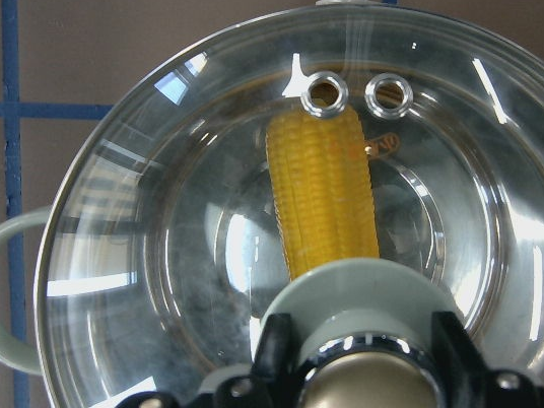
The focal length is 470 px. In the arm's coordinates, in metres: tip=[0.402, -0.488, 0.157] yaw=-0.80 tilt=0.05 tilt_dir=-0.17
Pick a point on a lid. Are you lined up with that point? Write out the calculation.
Lid: at (508, 197)
Where the gripper would land: (360, 337)
Gap right in the picture ~ 0.081 m
Gap up in the picture ~ 0.037 m
Picture right, in the arm's axes = (cos(yaw), sin(yaw)) = (cos(-0.80), sin(-0.80)) = (0.697, -0.717)
Picture up, in the arm's axes = (-sin(yaw), cos(yaw)) = (0.717, 0.697)
Move = gap right * picture right + gap up * picture up = 0.081 * (0.697, -0.717) + 0.037 * (0.717, 0.697) = (0.083, -0.032) m
New position = tip + move = (0.402, -0.488) + (0.083, -0.032) = (0.485, -0.520) m
Distance to move = sqrt(0.083**2 + (-0.032)**2) = 0.089 m
Lined up (within 0.02 m)? 0.089 >= 0.02, so no
